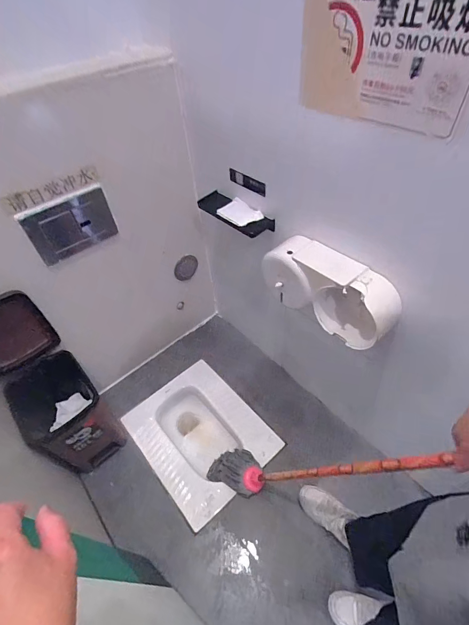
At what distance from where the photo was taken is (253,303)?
132.6cm

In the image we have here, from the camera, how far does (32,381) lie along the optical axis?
40.49 inches

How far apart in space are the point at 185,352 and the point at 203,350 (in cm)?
7.8

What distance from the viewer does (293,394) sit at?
1286mm

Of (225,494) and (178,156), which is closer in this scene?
(178,156)

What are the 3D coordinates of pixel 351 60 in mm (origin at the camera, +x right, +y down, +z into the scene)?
(182, -392, 502)

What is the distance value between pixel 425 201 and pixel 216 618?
3.821 ft

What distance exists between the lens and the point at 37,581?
0.209 meters

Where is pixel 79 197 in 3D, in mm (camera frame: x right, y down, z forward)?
(-415, -308, 864)

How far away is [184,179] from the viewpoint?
3.243 feet

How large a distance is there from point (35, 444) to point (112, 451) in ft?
0.975

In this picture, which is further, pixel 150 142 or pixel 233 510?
pixel 233 510

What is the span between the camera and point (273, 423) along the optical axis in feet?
3.948

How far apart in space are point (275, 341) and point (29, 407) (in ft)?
2.920

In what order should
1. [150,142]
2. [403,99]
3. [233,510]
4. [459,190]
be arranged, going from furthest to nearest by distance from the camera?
1. [233,510]
2. [150,142]
3. [459,190]
4. [403,99]

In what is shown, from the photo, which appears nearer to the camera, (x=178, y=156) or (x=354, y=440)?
(x=178, y=156)

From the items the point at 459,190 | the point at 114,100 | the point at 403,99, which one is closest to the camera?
the point at 403,99

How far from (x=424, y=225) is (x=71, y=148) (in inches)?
38.70

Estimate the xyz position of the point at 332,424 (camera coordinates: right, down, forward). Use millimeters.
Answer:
(357, 410, 1178)

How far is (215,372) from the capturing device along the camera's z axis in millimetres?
1344

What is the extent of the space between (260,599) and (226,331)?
91.0 centimetres

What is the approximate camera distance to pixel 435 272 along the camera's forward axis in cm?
85.9

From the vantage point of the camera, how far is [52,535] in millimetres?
246
